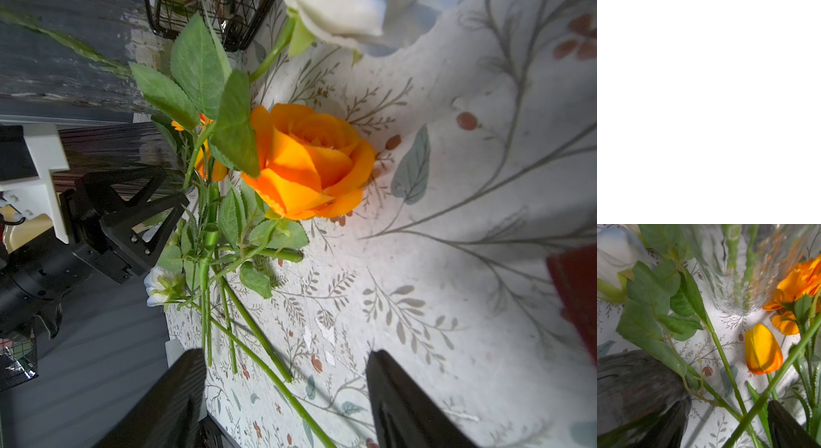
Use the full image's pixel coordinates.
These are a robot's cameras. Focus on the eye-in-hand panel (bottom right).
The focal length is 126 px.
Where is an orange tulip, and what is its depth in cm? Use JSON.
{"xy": [763, 350], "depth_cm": 11.2}
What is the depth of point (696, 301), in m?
0.121
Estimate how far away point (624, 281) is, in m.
0.120
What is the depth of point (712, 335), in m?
0.130
